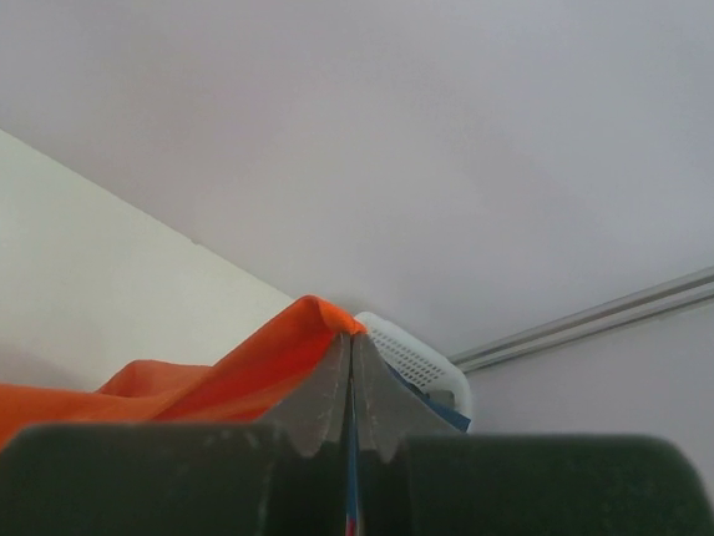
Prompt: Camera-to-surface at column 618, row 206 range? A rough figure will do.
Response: 21 in.

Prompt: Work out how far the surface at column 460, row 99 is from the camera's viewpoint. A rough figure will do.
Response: 18 in.

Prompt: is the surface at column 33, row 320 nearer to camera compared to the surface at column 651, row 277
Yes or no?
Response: Yes.

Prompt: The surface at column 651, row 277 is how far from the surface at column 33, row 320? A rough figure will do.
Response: 28 in.

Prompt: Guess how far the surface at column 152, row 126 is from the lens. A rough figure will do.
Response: 21 in.

